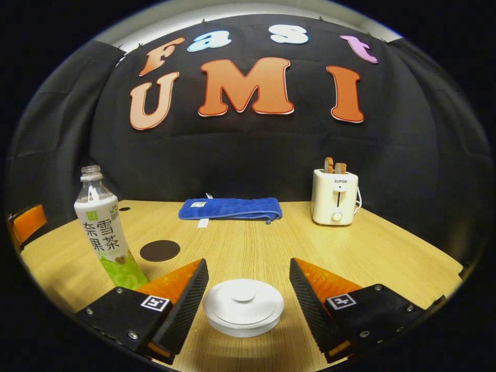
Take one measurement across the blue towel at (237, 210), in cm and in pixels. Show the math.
Physical size ≈ 35.4 cm
Opposite edges: (178, 212), (280, 210)
Size in the image = √((280 − 178)² + (212 − 210)²) = 102 px
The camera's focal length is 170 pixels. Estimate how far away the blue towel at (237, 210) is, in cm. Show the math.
Distance = focal length × physical size ÷ size in the image = 170 × 35.4 ÷ 102 = 59.0 cm
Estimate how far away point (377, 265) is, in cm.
21.6
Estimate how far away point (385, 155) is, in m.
0.568
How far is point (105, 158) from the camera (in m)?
0.681
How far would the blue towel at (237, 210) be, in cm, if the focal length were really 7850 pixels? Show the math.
Distance = focal length × physical size ÷ size in the image = 7850 × 35.4 ÷ 102 = 2724.4 cm
